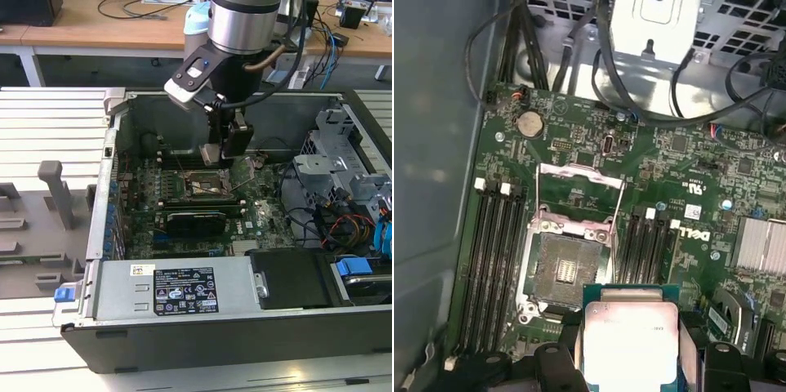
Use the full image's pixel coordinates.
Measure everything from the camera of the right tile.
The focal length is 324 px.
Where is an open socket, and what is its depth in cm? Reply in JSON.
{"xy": [566, 265], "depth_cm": 26.9}
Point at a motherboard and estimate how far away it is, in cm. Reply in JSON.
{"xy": [704, 163], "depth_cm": 26.5}
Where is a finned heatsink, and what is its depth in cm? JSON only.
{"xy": [767, 245], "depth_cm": 26.5}
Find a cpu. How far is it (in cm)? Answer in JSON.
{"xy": [630, 339], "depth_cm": 14.2}
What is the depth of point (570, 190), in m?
0.270
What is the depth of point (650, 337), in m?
0.141
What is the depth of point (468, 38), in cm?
22.1
